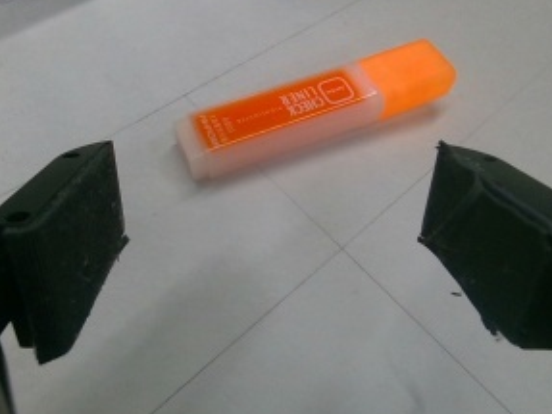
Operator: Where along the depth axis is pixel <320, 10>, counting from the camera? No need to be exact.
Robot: 216 mm
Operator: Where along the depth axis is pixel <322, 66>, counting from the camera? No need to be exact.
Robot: 195 mm
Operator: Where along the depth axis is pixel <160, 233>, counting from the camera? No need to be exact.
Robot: 144 mm
